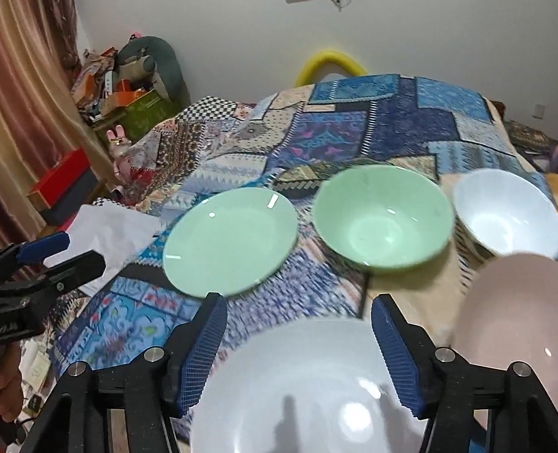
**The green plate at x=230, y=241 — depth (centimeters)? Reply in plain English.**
The green plate at x=230, y=241 lies at roughly 36.9 cm from the camera.

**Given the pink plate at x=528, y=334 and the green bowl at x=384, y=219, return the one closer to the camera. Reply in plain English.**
Comparing the pink plate at x=528, y=334 and the green bowl at x=384, y=219, the smaller distance from the camera belongs to the pink plate.

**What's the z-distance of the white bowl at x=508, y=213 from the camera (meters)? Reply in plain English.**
From where the picture was taken, the white bowl at x=508, y=213 is about 0.264 m away.

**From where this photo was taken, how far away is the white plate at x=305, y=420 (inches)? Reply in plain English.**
From where the picture was taken, the white plate at x=305, y=420 is about 7.2 in away.

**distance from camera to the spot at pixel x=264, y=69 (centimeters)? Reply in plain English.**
In this image, the depth of the spot at pixel x=264, y=69 is roughly 142.5 cm.

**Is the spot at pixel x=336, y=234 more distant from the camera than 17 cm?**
Yes.

